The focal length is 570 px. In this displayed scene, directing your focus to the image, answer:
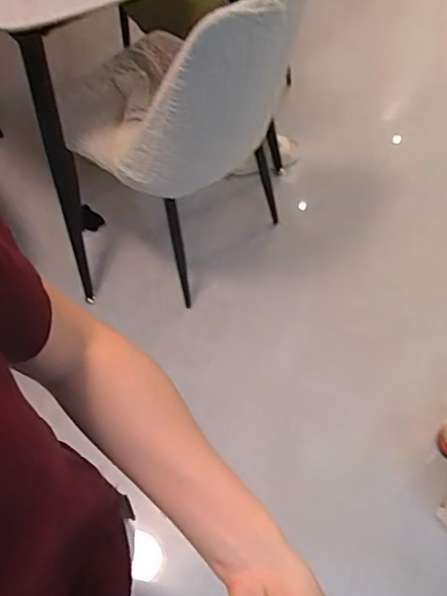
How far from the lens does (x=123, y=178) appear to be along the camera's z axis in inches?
55.95

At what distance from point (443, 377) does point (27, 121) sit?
4.918 feet

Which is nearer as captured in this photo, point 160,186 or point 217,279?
point 160,186

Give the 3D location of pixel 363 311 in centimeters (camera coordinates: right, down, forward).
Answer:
(44.0, 4.7, 181.5)

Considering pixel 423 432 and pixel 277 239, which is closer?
pixel 423 432

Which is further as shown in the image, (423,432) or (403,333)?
(403,333)

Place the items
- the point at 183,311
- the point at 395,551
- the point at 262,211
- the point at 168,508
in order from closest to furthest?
the point at 168,508, the point at 395,551, the point at 183,311, the point at 262,211

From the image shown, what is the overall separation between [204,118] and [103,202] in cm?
91.6

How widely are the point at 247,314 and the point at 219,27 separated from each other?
3.006ft

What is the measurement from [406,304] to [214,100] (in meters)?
1.014

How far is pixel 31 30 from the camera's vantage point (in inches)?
46.74

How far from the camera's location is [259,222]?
1.995 meters

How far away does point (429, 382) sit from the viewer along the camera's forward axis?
1626 millimetres

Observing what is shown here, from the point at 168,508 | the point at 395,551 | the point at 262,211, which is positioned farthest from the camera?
the point at 262,211

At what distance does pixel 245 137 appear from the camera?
1285 millimetres

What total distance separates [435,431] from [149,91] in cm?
116.5

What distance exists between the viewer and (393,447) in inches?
60.60

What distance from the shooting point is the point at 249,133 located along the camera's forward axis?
50.24 inches

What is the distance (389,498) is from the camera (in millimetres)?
1474

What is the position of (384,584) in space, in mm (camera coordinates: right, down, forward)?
(407, 725, 1375)

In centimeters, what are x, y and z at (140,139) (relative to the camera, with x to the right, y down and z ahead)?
(-17.7, -33.3, 128.1)

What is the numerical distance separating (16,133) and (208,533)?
6.069 ft

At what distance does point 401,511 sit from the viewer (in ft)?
4.743
